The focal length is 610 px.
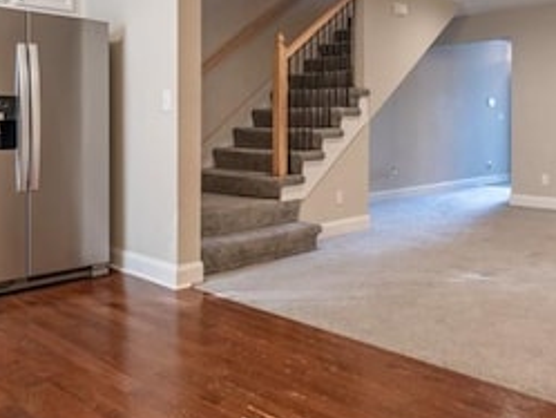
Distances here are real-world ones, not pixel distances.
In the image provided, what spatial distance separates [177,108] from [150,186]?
1.99ft

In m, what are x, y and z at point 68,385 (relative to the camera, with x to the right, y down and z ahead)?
(-0.85, 0.72, 2.59)

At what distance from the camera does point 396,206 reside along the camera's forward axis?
7.75m

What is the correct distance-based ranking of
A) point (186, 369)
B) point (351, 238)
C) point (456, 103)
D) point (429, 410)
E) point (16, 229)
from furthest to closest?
point (456, 103) → point (351, 238) → point (16, 229) → point (186, 369) → point (429, 410)

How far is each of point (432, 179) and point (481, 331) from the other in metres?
6.14

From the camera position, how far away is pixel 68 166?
13.5 ft

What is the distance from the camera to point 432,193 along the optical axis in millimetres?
8962

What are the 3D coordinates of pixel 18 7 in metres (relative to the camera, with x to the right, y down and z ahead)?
(-1.82, -1.43, 4.32)

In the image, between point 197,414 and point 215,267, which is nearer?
point 197,414

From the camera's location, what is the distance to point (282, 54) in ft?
16.7

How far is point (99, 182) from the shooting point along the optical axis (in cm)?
427

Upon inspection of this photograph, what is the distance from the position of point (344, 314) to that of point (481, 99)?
292 inches

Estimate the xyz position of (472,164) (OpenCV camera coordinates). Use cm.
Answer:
(323, -76, 981)

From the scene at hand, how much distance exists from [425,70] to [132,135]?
5.69 m

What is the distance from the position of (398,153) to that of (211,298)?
5.34 metres

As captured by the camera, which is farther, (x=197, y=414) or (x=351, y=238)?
(x=351, y=238)

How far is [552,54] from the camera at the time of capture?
7.26m

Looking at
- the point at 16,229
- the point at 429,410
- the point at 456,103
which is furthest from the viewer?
the point at 456,103

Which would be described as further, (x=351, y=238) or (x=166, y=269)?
(x=351, y=238)

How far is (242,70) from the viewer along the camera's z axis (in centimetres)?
651

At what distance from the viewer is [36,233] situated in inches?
158

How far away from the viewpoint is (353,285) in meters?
4.08

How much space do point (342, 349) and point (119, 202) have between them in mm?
2289
